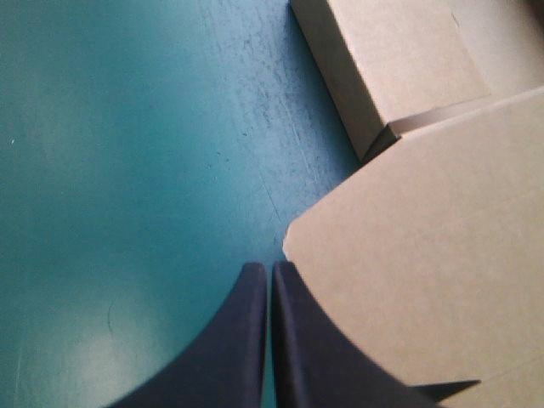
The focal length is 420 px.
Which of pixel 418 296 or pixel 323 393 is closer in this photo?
pixel 323 393

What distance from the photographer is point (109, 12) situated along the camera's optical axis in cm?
41.7

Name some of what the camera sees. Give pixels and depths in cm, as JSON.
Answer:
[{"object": "lid", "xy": [425, 281], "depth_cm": 27.8}]

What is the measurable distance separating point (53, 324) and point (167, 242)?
0.365ft

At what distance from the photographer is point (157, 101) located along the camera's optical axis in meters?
0.393

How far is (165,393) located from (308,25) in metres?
0.368

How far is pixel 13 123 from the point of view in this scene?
392 mm

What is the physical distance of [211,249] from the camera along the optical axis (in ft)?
1.178

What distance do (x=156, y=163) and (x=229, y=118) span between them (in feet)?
0.253

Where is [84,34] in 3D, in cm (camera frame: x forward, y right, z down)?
(41.2, -17.9, -14.5)

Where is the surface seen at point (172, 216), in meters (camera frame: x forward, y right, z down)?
(0.367, -0.084, 0.029)

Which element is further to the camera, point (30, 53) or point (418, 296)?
point (30, 53)

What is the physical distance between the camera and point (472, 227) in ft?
0.928

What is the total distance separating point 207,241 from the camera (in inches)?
14.20

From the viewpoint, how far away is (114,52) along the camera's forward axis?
0.406 meters

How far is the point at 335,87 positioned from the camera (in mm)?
370

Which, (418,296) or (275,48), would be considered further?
(275,48)

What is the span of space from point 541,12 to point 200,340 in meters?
0.463
